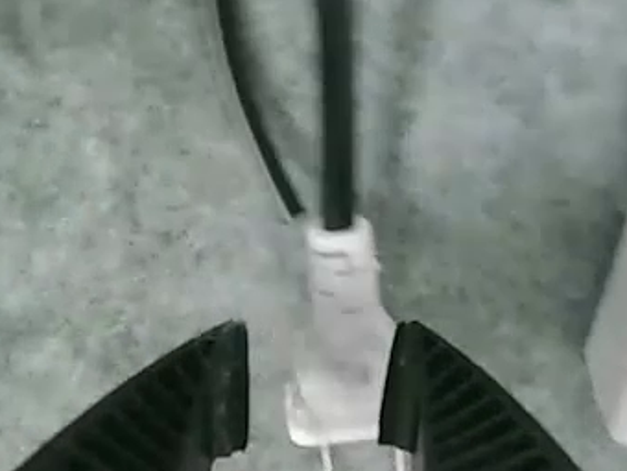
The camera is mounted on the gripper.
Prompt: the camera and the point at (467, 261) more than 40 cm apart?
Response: No.

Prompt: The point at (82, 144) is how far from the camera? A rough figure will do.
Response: 14 cm.

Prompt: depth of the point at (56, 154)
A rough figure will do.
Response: 14 cm.

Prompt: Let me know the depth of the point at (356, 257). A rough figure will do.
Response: 14 cm.

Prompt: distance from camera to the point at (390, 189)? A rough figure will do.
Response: 14 cm.

